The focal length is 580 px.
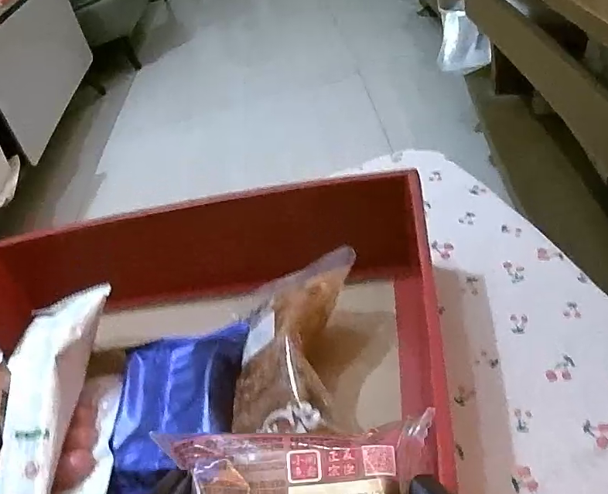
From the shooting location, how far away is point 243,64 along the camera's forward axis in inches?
56.23

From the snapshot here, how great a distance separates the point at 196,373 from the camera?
28.6cm

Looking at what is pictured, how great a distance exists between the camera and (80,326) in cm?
29.7

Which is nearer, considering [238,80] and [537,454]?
[537,454]

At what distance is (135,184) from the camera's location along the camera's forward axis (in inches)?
42.74

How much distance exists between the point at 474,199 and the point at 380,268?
0.319ft

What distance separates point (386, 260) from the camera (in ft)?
1.103

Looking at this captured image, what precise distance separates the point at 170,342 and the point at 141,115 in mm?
1137

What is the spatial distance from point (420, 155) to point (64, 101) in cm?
106.0

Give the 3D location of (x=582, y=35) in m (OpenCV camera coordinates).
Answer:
(0.255, -0.209, 0.471)

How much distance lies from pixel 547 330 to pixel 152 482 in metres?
0.221

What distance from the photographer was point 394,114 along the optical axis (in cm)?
107.4

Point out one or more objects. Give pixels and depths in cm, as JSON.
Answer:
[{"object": "cherry-print cloth", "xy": [603, 387], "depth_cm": 25.8}]

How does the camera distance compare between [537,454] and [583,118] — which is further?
[583,118]

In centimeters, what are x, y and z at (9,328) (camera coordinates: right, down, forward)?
(-20.1, 4.9, 35.5)

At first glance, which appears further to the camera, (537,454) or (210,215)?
(210,215)

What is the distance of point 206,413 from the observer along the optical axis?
26.8 cm

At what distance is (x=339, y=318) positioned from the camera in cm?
32.3
